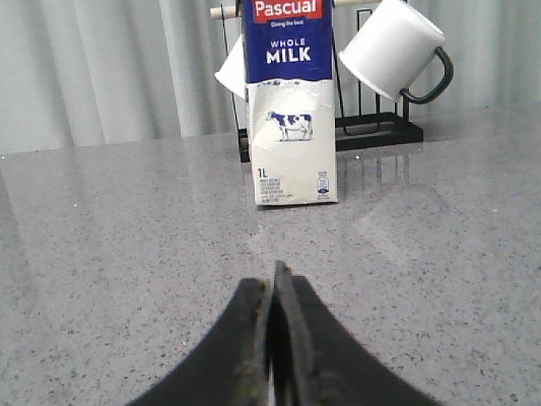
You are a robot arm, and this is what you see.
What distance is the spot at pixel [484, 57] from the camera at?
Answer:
28.4in
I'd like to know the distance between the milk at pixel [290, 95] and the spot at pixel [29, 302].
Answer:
9.6in
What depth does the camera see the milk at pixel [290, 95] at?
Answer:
16.0in
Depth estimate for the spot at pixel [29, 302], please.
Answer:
13.0in
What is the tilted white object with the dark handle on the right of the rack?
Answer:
A white mug
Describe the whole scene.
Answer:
A blue and white Pascual milk carton stands on a speckled grey surface, in front of a black rack holding white cups. A plain pale wall is behind them, and the dark tip of the gripper points in from the bottom of the photo.
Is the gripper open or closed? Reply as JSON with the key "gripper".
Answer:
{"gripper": "closed"}
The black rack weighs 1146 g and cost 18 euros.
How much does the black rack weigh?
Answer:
The black rack weighs 1146 g.
